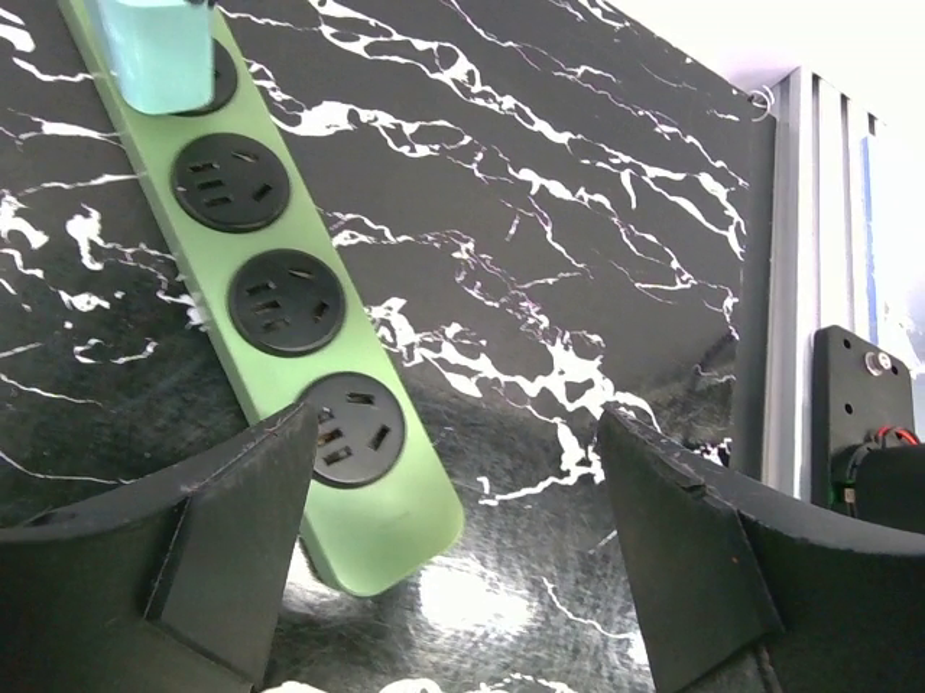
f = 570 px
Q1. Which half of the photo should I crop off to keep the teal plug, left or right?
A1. right

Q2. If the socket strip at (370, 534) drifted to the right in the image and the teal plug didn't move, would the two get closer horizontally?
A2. no

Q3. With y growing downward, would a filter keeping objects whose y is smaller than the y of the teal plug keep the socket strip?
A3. no

